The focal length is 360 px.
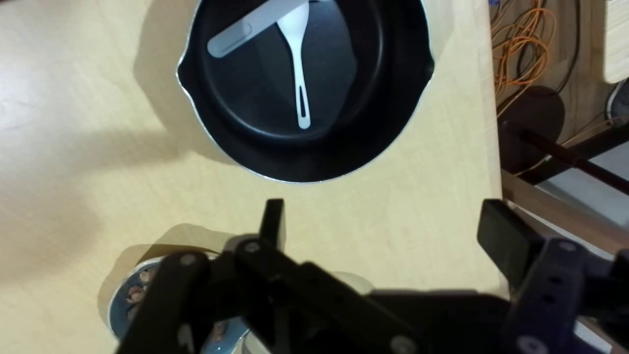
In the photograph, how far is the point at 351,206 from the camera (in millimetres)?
480

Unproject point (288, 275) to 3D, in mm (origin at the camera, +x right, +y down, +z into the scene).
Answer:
(-7, 25, 95)

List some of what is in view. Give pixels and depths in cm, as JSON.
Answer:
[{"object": "white utensil", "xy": [298, 63], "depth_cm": 36.7}, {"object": "pale grey spoon", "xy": [241, 34], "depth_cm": 34.1}]

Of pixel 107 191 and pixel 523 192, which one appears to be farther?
pixel 523 192

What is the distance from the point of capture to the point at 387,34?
36.8cm

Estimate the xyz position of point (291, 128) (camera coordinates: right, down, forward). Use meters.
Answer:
(-0.028, -0.056, 0.403)

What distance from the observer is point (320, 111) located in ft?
1.322

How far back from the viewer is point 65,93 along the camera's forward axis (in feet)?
1.088

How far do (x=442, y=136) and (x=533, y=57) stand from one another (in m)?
1.157

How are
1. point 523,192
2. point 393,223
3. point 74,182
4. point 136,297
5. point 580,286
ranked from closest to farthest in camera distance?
point 580,286
point 74,182
point 136,297
point 393,223
point 523,192

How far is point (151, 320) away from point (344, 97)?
347mm

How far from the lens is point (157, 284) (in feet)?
0.319

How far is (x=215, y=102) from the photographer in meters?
0.364

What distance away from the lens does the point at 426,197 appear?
0.506m

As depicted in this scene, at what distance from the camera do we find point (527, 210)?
2.539ft

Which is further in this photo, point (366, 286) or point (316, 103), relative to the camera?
point (366, 286)

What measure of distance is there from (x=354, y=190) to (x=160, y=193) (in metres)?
0.232

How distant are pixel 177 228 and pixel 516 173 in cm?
157.0
